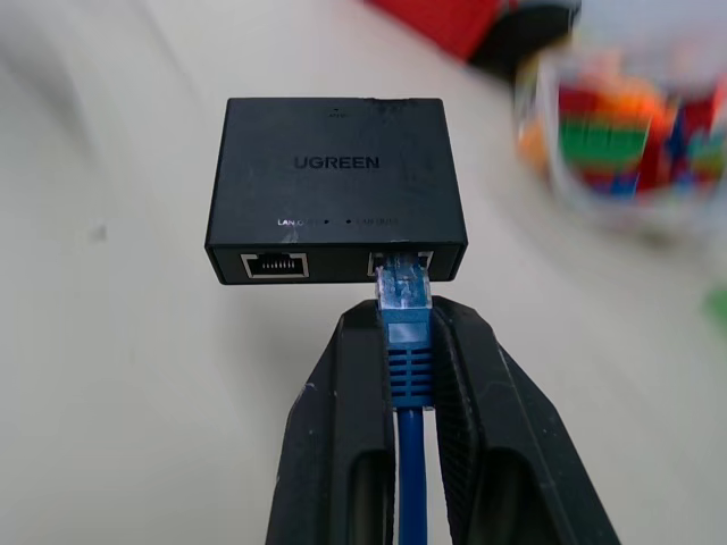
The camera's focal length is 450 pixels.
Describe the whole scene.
Two dark gripper fingers hold a blue network plug at the right-hand port of a small black UGREEN device, while the left-hand port is empty. The surface around it is pale. In the blurry background at the upper right are a clear container of colorful pieces and a red and black object.
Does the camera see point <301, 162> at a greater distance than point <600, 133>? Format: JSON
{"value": false}
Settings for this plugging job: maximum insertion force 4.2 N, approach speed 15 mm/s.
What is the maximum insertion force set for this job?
4.2 N
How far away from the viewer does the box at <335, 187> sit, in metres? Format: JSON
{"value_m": 0.101}
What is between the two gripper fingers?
A blue cable's plug
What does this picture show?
A dark gripper holds a blue network cable's plug at a port on a small black UGREEN box above a white surface.
